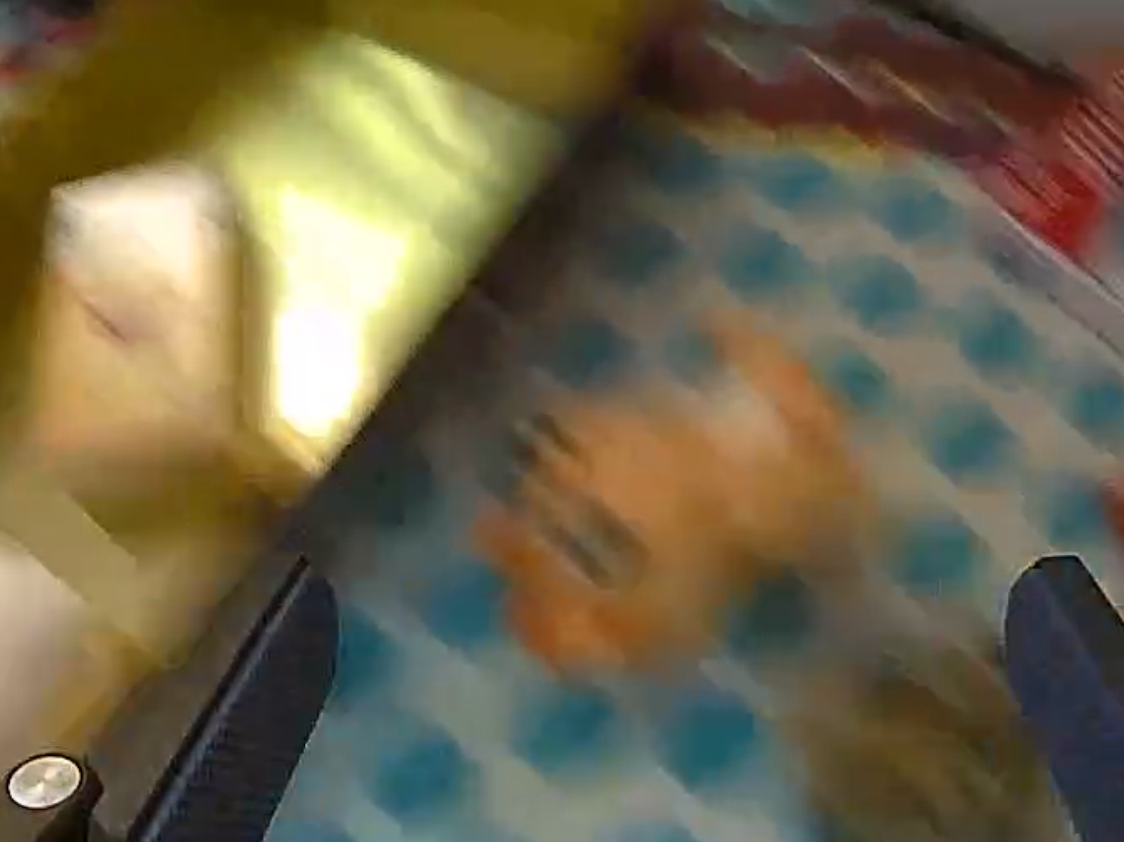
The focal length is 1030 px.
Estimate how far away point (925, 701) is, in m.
0.216
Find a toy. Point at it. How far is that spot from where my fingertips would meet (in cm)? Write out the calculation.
Where the fingertips would meet: at (677, 581), depth ≈ 12.9 cm
Toy: at (650, 507), depth ≈ 19.9 cm
Ahead = object depth − fingertip depth = 19.9 − 12.9 = 7.0 cm
Right of the fingertips ≈ -0.5 cm
Down from the fingertips ≈ 0.5 cm
Straight-line distance = √(ahead² + right² + down²) = √(7.0² + (-0.5)² + 0.5²) = 7.0 cm
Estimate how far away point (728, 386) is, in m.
0.219
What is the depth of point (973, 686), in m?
0.218
